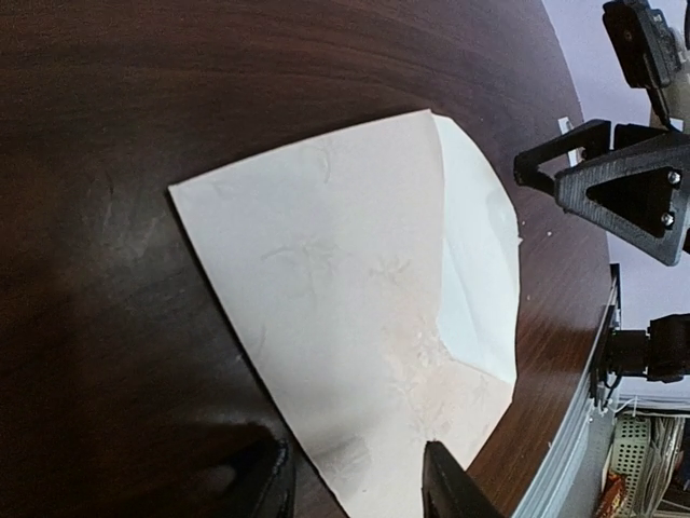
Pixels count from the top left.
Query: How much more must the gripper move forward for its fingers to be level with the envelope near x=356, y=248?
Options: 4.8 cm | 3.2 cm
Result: 4.8 cm
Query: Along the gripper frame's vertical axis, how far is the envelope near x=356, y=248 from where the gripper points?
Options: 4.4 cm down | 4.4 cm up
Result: 4.4 cm up
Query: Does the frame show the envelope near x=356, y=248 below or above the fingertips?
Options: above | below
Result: above
